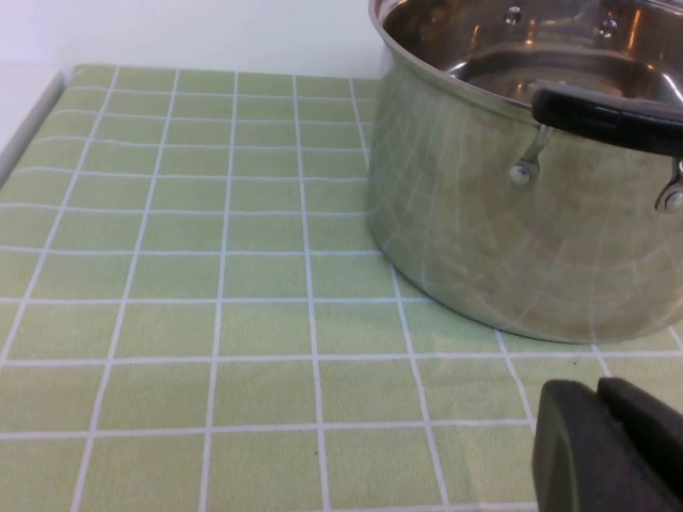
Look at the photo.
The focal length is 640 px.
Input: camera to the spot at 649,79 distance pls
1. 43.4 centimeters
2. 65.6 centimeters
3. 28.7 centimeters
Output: 1.
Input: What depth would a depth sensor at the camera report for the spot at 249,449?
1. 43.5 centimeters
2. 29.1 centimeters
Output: 2.
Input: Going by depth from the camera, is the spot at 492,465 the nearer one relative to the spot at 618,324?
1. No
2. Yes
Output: 2.
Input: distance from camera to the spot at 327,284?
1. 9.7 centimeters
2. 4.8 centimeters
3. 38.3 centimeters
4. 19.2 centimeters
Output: 3.
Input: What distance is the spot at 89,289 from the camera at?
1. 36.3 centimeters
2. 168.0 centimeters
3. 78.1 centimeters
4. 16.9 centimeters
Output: 1.
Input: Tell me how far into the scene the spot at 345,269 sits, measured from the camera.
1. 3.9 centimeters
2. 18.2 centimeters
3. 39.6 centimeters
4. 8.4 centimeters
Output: 3.
